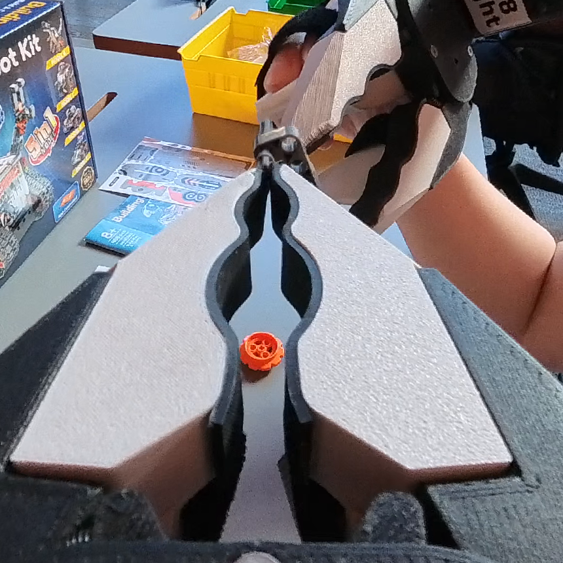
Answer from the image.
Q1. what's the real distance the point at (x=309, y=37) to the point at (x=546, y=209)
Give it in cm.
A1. 185.4

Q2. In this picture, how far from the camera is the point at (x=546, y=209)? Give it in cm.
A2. 182.8

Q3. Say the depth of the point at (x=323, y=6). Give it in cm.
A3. 22.2

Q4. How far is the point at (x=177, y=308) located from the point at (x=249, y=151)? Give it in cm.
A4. 67.0

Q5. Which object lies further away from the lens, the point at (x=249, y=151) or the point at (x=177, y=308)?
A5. point at (x=249, y=151)

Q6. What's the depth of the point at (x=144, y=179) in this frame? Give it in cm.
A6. 66.7

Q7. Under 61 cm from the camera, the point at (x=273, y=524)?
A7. Yes.

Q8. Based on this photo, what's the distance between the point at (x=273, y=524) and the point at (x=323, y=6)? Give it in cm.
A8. 34.2

